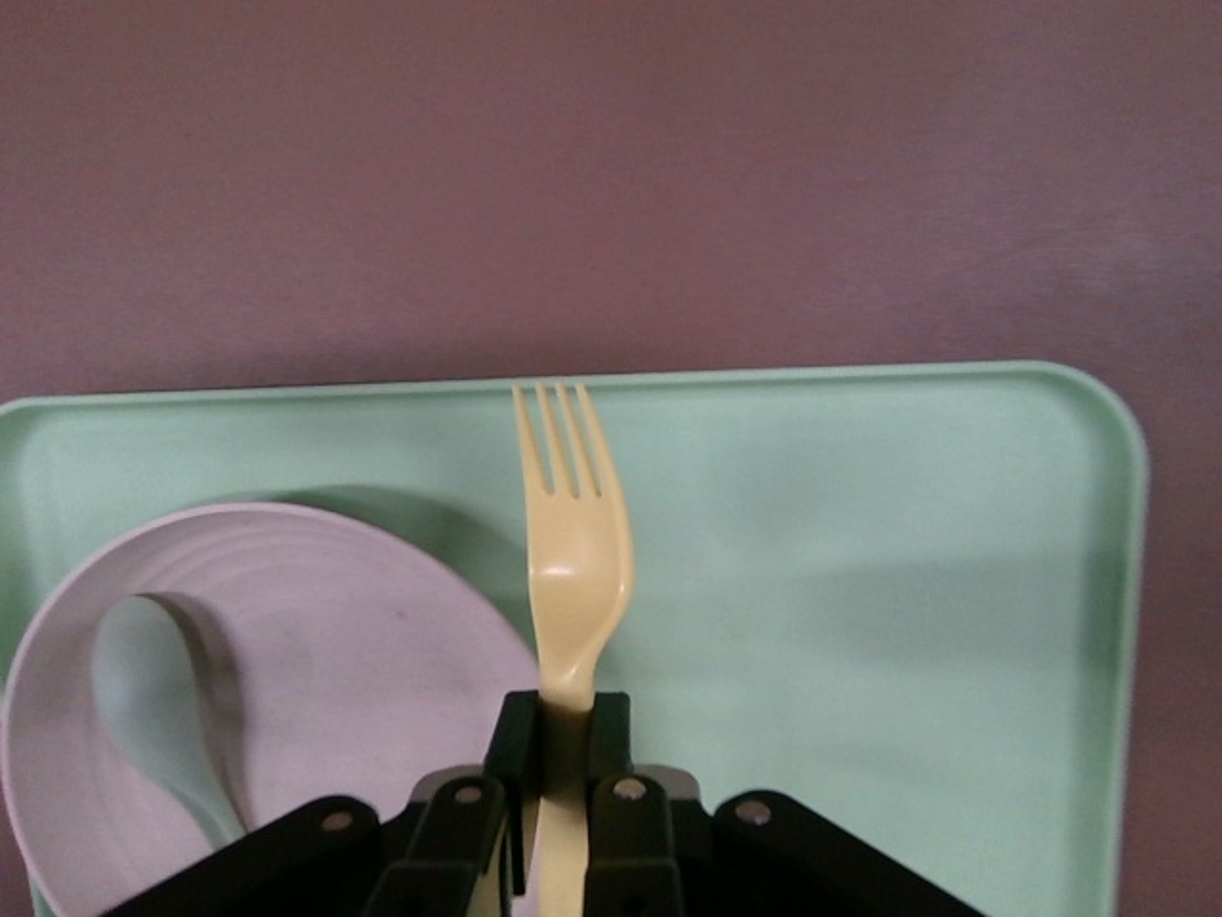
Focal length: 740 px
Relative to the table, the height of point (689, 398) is 0.0 inches.
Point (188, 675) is 0.9 inches above the table.
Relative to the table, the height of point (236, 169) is 0.0 inches.
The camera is 9.2 inches above the table.
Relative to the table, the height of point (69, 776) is 1.0 inches.
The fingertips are 3.3 inches off the table.
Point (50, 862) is 1.2 inches above the table.
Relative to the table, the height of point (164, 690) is 1.0 inches.
